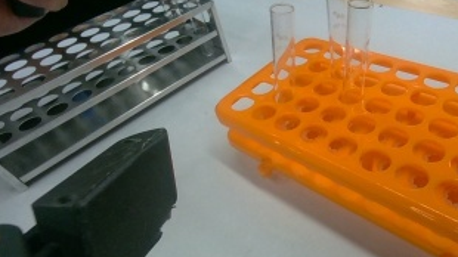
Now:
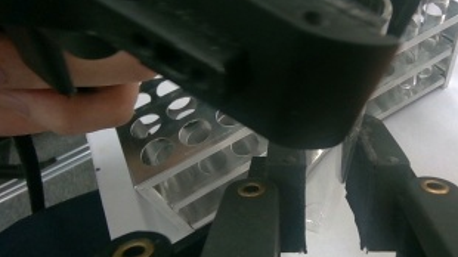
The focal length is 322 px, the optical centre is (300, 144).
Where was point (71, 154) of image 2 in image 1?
out of view
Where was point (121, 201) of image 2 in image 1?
out of view
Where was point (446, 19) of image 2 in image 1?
[196, 8]
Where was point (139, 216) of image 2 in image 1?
out of view
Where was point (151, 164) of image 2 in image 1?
out of view
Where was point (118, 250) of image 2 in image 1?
on the gripper
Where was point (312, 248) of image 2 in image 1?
hidden
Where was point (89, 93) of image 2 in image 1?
out of view
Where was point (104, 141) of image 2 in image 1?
out of view
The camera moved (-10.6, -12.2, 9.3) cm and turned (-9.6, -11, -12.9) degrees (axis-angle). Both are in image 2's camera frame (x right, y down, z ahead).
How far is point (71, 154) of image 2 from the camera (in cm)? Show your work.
Same point in image 1: out of view, so can't triangulate
Estimated depth ≈ 123.3 cm
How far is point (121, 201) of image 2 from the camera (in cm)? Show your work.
Same point in image 1: out of view, so can't triangulate
Estimated depth ≈ 24.9 cm
